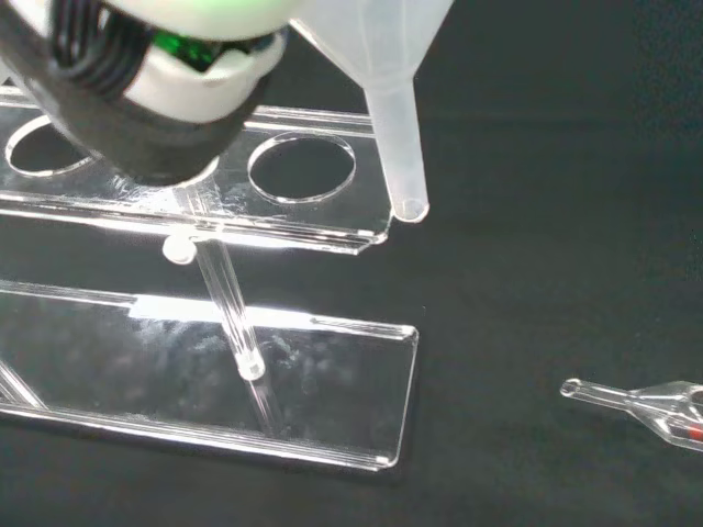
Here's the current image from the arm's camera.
Input: For pixel (346, 456) and pixel (493, 286), which is farther from the camera?
A) pixel (346, 456)
B) pixel (493, 286)
Output: B)
Input: Is distance camera to pixel (653, 327) smaller than 20 cm?
A) No
B) Yes
Output: A)
Input: Please give distance of pixel (345, 237) from pixel (182, 326).
A) 23.5 cm
B) 50.9 cm
C) 75.0 cm
D) 34.6 cm
Output: A)
Input: Which one's further back, pixel (314, 109) or pixel (521, 209)?
A) pixel (314, 109)
B) pixel (521, 209)
Output: A)
Input: Range to pixel (345, 237)?
A) 25.6 cm
B) 48.1 cm
C) 90.2 cm
Output: A)
Input: Report the depth value at pixel (182, 326).
A) 45.6 cm
B) 76.6 cm
C) 16.1 cm
D) 27.1 cm
Output: A)
